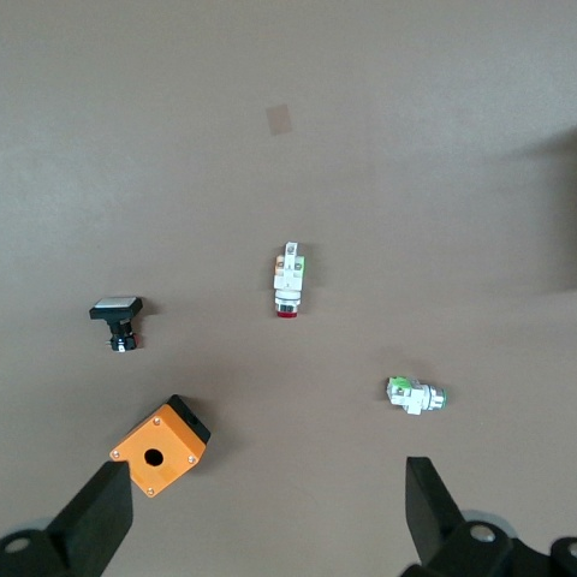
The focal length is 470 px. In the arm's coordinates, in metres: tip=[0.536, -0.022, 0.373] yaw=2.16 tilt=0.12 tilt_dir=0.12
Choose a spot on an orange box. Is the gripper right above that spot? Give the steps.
Orange box: pixel (165, 447)
Spot straight below the gripper: (309, 284)
Error right in the image ≈ -0.161 m
Error up in the image ≈ -0.171 m
Image right, in the arm's axes = (cos(yaw), sin(yaw)) = (cos(2.16), sin(2.16)) = (-0.556, 0.831)
Image up, in the arm's axes = (-sin(yaw), cos(yaw)) = (-0.831, -0.556)
Move = error right × image right + error up × image up = -0.161 × (-0.556, 0.831) + (-0.171) × (-0.831, -0.556) = (0.232, -0.039) m
Goal = tip + move = (0.536, -0.022) + (0.232, -0.039) = (0.768, -0.061) m
Distance to move = √(0.232² + (-0.039)²) = 0.235 m
Lined up (within 0.02 m)? 0.235 ≥ 0.02, so no
